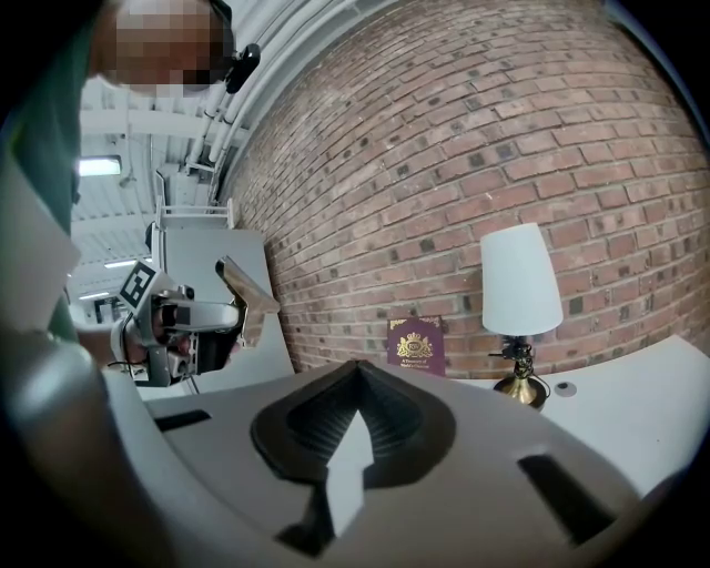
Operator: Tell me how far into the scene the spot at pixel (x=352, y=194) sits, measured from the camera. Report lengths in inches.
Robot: Depth: 21.8 inches.
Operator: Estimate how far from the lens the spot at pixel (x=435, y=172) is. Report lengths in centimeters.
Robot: Its depth is about 38.7 centimeters.
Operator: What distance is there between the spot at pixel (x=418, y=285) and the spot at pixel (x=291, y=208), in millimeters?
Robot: Approximately 706 millimeters.
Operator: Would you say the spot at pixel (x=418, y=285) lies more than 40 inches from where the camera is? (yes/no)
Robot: no
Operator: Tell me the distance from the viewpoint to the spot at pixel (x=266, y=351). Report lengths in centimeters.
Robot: 75.9 centimeters.
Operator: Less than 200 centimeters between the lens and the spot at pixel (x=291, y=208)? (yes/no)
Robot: yes
